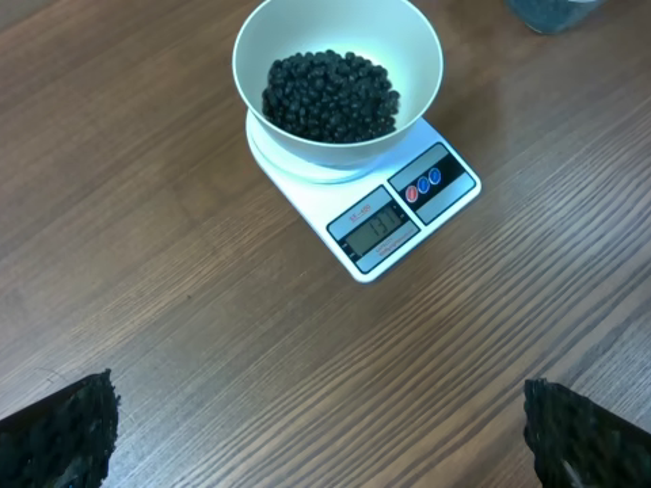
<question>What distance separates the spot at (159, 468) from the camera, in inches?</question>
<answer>13.6 in.</answer>
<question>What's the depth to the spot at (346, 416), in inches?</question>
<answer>14.1 in.</answer>
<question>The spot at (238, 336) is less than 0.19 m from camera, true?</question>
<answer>No.</answer>
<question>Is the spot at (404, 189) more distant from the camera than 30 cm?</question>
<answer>Yes.</answer>
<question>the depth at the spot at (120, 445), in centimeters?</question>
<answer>35.2 cm.</answer>
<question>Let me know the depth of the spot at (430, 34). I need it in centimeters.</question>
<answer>35.6 cm.</answer>
